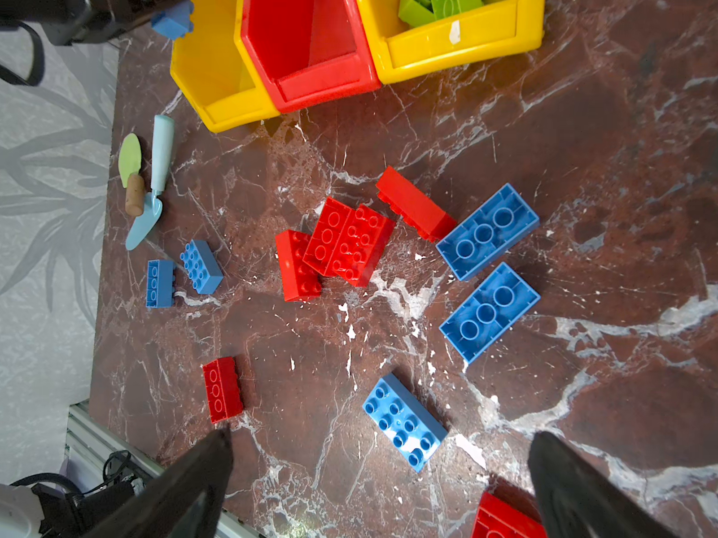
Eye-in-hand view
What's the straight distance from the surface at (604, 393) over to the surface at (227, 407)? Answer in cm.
around 35.3 centimetres
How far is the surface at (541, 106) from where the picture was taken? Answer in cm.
around 21.4 centimetres
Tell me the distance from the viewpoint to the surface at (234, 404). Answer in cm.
around 35.6 centimetres
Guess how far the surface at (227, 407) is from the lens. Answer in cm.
around 35.0 centimetres
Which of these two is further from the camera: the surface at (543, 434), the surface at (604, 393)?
the surface at (604, 393)
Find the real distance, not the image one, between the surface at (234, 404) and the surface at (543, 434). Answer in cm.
around 34.9 centimetres
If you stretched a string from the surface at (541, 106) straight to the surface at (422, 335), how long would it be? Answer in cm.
around 18.5 centimetres
